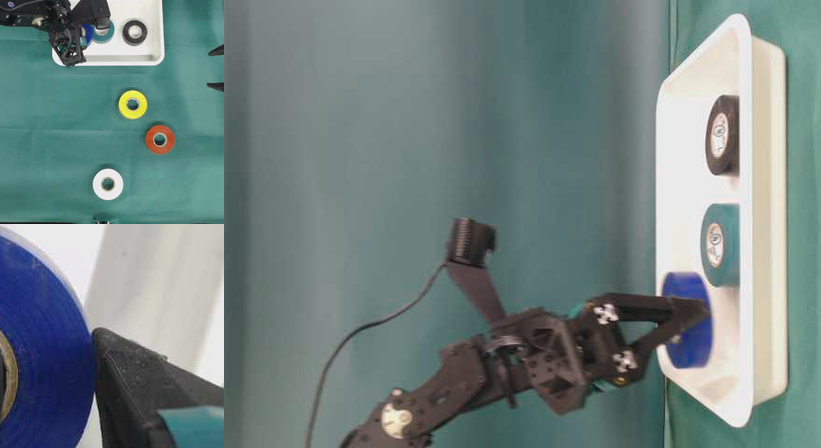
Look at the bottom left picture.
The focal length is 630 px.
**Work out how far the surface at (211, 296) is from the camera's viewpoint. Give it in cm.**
~18.8 centimeters

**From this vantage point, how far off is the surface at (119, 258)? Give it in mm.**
~217 millimeters

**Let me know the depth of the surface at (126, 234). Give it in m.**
~0.216 meters

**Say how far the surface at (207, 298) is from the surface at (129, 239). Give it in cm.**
~4.1 centimeters

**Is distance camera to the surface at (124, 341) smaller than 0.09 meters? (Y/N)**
N

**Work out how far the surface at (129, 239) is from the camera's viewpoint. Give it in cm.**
~21.6 centimeters

